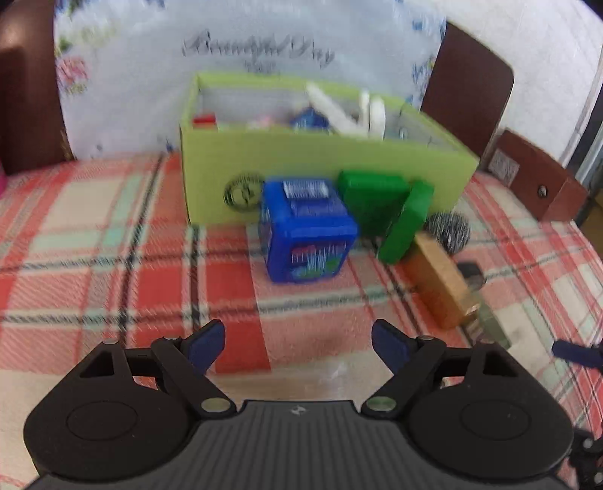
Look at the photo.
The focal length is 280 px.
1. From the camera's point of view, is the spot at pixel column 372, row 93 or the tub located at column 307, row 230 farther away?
The spot at pixel column 372, row 93 is more distant.
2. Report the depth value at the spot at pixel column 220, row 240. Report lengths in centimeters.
Its depth is about 21.4cm.
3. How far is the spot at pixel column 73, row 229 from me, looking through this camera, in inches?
7.4in from the camera.
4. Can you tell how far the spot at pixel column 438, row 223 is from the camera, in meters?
Estimated at 0.231m.
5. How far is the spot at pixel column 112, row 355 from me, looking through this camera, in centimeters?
7.4cm from the camera.
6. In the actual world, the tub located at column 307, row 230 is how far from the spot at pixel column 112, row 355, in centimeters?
I'd say 12.4cm.
